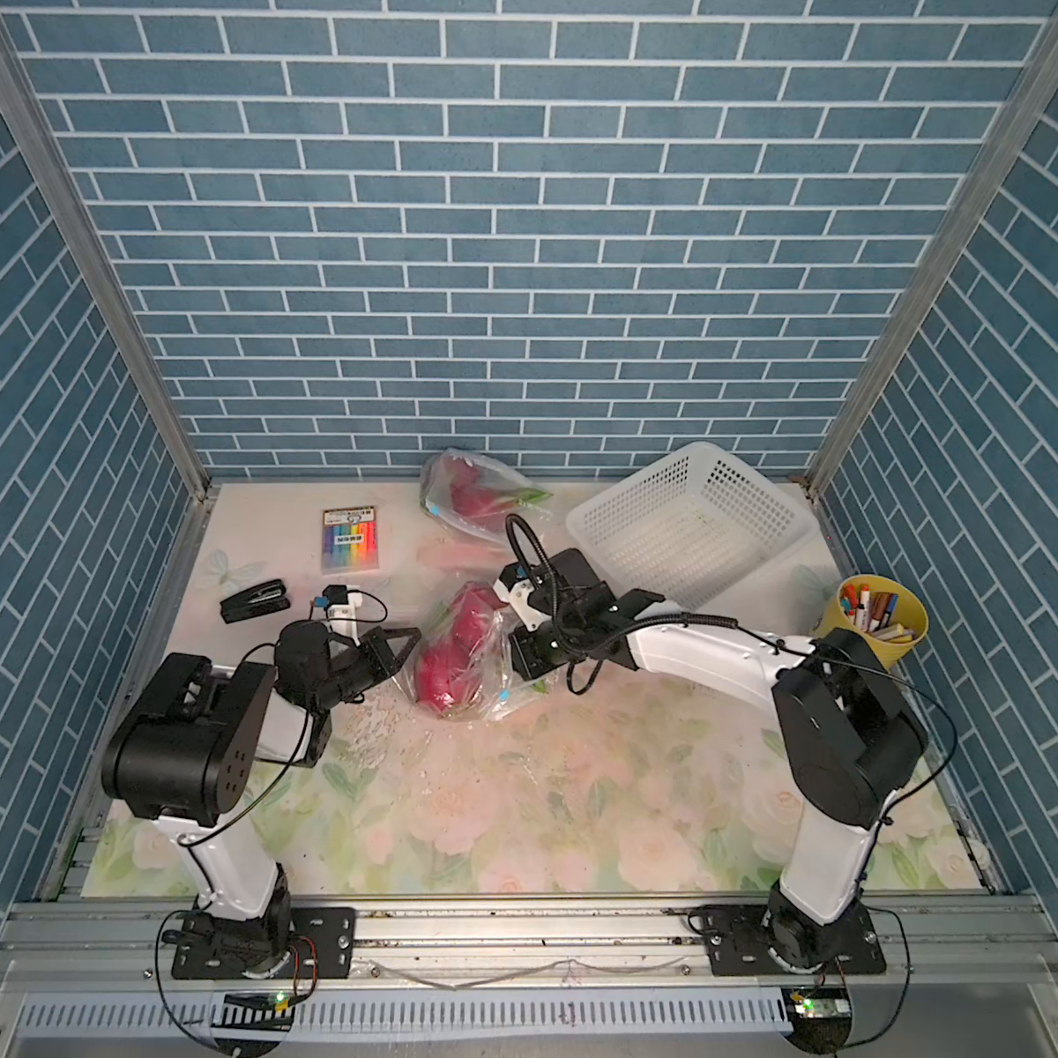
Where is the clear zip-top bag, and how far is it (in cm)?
(465, 666), 82.3 cm
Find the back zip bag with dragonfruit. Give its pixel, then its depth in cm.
(465, 490), 107.0 cm
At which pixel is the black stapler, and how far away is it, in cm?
(267, 598), 104.3 cm
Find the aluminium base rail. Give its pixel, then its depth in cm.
(446, 981), 73.3 cm
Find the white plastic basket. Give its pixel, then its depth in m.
(691, 524), 1.171 m
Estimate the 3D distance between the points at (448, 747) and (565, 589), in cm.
31.9
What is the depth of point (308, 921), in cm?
76.2
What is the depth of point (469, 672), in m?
0.825
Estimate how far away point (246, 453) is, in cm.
122.6
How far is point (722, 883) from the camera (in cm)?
80.1
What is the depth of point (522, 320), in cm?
101.1
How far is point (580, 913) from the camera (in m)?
0.788
